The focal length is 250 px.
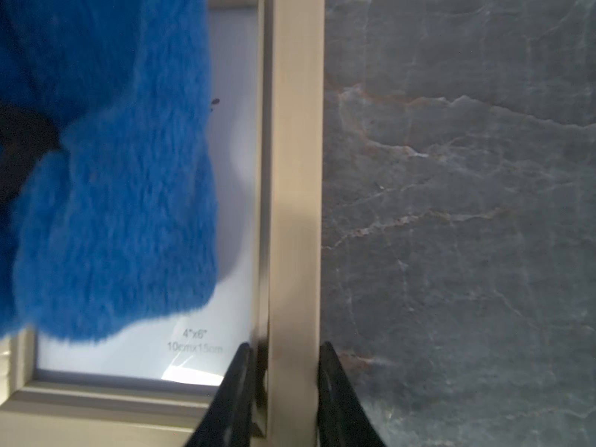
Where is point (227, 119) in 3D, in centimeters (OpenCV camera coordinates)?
(-2.9, -3.9, 9.9)

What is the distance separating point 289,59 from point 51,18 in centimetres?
8.4

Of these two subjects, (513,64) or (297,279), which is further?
(513,64)

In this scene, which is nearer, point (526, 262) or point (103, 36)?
point (103, 36)

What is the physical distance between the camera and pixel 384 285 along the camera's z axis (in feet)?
0.345

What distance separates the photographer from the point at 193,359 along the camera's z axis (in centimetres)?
10.0

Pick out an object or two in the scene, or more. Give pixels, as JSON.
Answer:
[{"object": "cloth", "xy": [108, 194]}]

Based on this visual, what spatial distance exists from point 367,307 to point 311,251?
0.135 ft

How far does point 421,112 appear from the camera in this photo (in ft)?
0.348

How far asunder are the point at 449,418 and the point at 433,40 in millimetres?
141

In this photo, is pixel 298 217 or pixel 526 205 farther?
pixel 526 205

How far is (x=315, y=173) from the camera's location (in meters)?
0.081

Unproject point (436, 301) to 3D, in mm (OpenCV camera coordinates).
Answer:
(54, 29, 104)

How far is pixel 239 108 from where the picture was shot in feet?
0.328

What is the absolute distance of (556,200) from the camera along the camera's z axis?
104mm

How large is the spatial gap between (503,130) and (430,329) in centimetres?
7.8

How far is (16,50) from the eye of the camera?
0.079m

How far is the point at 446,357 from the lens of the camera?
0.104 metres
